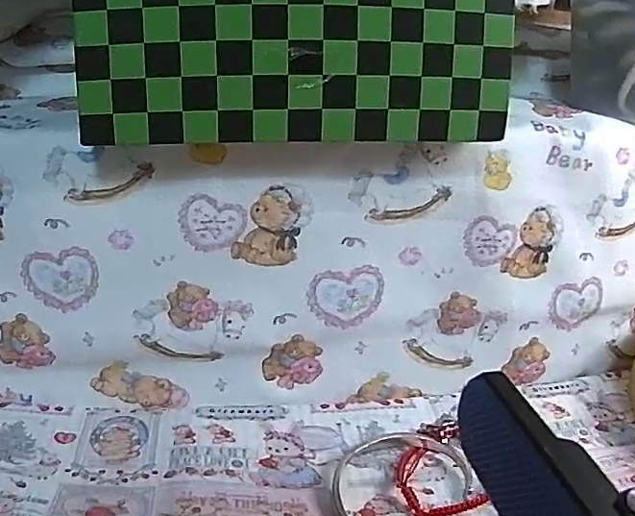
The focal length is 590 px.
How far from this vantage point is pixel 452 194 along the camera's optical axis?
0.266 meters

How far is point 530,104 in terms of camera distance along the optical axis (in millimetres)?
308

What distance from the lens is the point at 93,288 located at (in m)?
0.255

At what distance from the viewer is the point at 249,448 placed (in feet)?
0.856

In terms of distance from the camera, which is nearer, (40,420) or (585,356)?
(40,420)

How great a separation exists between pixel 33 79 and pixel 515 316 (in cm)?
30.5

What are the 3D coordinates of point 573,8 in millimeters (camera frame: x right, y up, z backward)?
(157, 139, -303)

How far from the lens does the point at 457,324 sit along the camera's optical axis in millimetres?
297

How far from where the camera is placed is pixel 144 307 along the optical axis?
261 millimetres

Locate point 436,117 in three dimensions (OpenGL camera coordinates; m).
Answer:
(0.049, 0.055, -0.229)

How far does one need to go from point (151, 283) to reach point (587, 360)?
0.252 meters

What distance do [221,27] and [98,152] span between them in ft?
0.253

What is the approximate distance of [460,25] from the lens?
214mm

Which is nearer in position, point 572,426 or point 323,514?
point 323,514

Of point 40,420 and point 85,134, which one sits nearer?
point 85,134

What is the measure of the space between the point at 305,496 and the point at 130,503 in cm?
7.3

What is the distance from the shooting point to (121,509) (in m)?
0.216

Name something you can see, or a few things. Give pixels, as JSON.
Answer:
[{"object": "red cord bracelet", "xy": [437, 498]}, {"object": "silver bangle", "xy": [362, 498]}]
